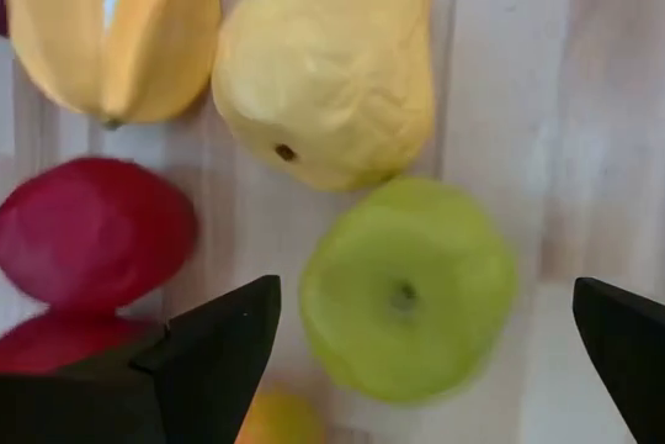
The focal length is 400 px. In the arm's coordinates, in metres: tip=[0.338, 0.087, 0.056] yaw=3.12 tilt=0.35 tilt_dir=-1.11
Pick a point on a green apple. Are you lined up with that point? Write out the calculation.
Green apple: pixel (392, 252)
Spot straight below the gripper: (430, 287)
Offset right in the image ≈ -0.010 m
Offset up in the image ≈ 0.010 m
Image right, in the arm's axes = (cos(yaw), sin(yaw)) = (cos(3.12), sin(3.12)) = (-1.000, 0.022)
Image up, in the arm's axes = (-sin(yaw), cos(yaw)) = (-0.022, -1.000)
Move = offset right · image right + offset up · image up = -0.010 · (-1.000, 0.022) + 0.010 · (-0.022, -1.000) = (0.010, -0.010) m
Goal = tip + move = (0.338, 0.087) + (0.010, -0.010) = (0.348, 0.077) m
Length of the move = √(0.010² + (-0.010)²) = 0.014 m
Lined up (within 0.02 m)? 0.014 < 0.02, so yes
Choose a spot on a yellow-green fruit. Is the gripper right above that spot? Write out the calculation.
Yellow-green fruit: pixel (282, 421)
Spot straight below the gripper: (430, 287)
Offset right in the image ≈ -0.059 m
Offset up in the image ≈ -0.060 m
Image right, in the arm's axes = (cos(yaw), sin(yaw)) = (cos(3.12), sin(3.12)) = (-1.000, 0.022)
Image up, in the arm's axes = (-sin(yaw), cos(yaw)) = (-0.022, -1.000)
Move = offset right · image right + offset up · image up = -0.059 · (-1.000, 0.022) + (-0.060) · (-0.022, -1.000) = (0.060, 0.059) m
Goal = tip + move = (0.338, 0.087) + (0.060, 0.059) = (0.398, 0.146) m
Length of the move = √(0.060² + 0.059²) = 0.084 m
Lined up (within 0.02 m)? 0.084 ≥ 0.02, so no
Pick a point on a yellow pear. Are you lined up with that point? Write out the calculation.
Yellow pear: pixel (323, 93)
Spot straight below the gripper: (430, 287)
Offset right in the image ≈ -0.030 m
Offset up in the image ≈ 0.055 m
Image right, in the arm's axes = (cos(yaw), sin(yaw)) = (cos(3.12), sin(3.12)) = (-1.000, 0.022)
Image up, in the arm's axes = (-sin(yaw), cos(yaw)) = (-0.022, -1.000)
Move = offset right · image right + offset up · image up = -0.030 · (-1.000, 0.022) + 0.055 · (-0.022, -1.000) = (0.029, -0.056) m
Goal = tip + move = (0.338, 0.087) + (0.029, -0.056) = (0.367, 0.031) m
Length of the move = √(0.029² + (-0.056)²) = 0.063 m
Lined up (within 0.02 m)? 0.063 ≥ 0.02, so no
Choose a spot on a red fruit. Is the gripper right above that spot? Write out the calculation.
Red fruit: pixel (96, 221)
Spot straight below the gripper: (430, 287)
Offset right in the image ≈ -0.124 m
Offset up in the image ≈ 0.017 m
Image right, in the arm's axes = (cos(yaw), sin(yaw)) = (cos(3.12), sin(3.12)) = (-1.000, 0.022)
Image up, in the arm's axes = (-sin(yaw), cos(yaw)) = (-0.022, -1.000)
Move = offset right · image right + offset up · image up = -0.124 · (-1.000, 0.022) + 0.017 · (-0.022, -1.000) = (0.124, -0.020) m
Goal = tip + move = (0.338, 0.087) + (0.124, -0.020) = (0.462, 0.067) m
Length of the move = √(0.124² + (-0.020)²) = 0.126 m
Lined up (within 0.02 m)? 0.126 ≥ 0.02, so no
